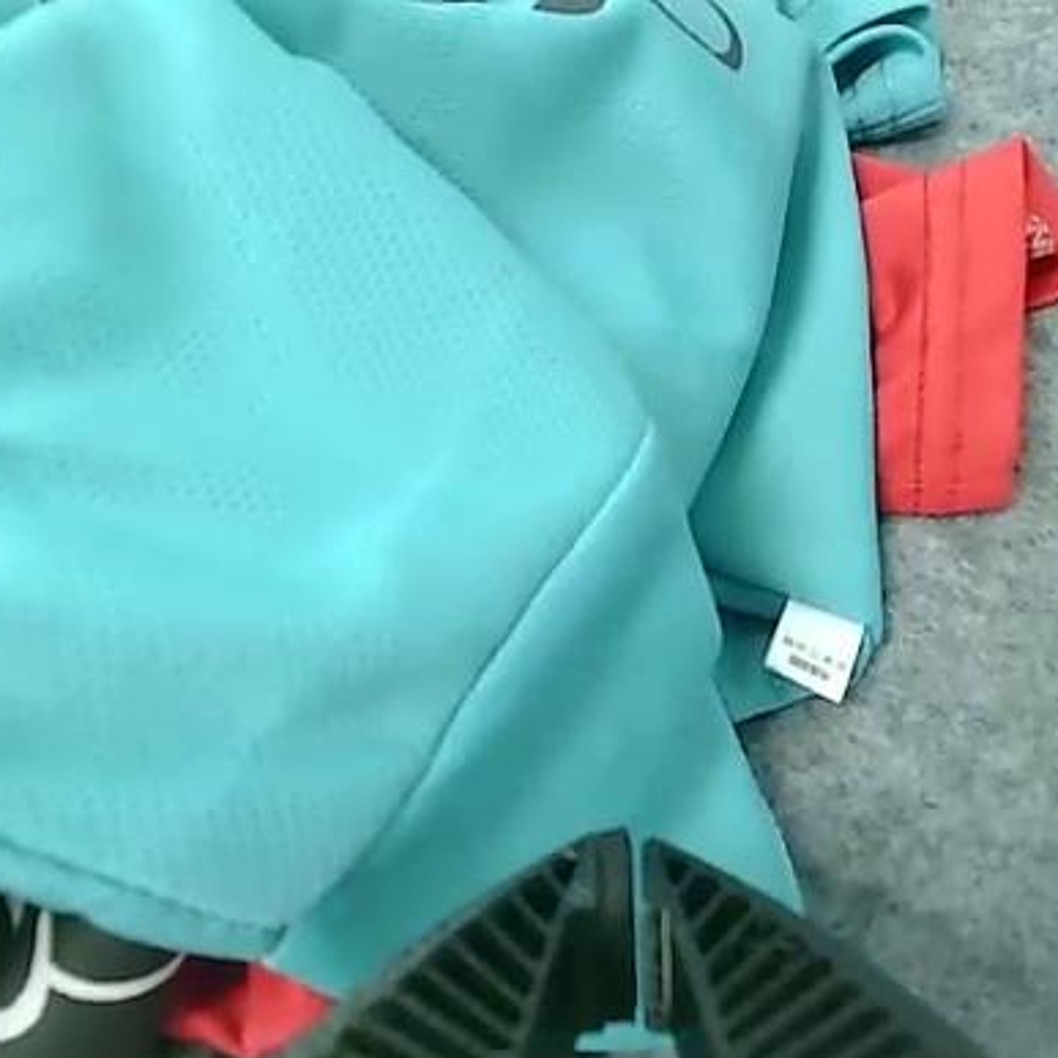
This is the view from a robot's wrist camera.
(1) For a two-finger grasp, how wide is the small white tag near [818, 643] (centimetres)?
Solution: 1.3 centimetres.
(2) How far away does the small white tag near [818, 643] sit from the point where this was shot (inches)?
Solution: 7.6 inches.
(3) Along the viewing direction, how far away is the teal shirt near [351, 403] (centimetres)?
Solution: 12.7 centimetres.
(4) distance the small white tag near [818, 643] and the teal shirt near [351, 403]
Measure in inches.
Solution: 3.5 inches.
